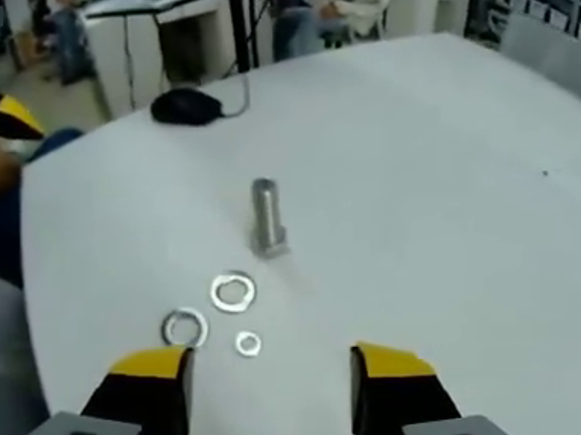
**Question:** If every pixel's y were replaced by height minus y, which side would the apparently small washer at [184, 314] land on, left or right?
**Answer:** left

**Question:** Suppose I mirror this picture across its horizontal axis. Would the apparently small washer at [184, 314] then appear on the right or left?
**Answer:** left

